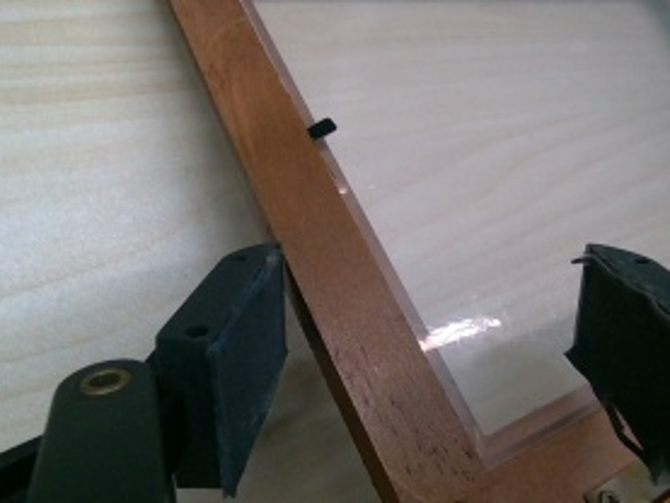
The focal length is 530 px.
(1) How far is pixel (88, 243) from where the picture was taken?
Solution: Roughly 12.9 centimeters from the viewpoint.
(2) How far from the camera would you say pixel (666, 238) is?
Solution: 19.2 centimeters, roughly.
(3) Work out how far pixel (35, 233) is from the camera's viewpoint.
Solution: It's about 12.6 centimeters away.
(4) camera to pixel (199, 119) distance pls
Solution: About 15.0 centimeters from the camera.
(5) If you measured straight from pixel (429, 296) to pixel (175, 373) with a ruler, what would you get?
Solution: About 9.4 centimeters apart.
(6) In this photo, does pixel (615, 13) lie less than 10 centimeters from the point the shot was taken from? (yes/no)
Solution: no
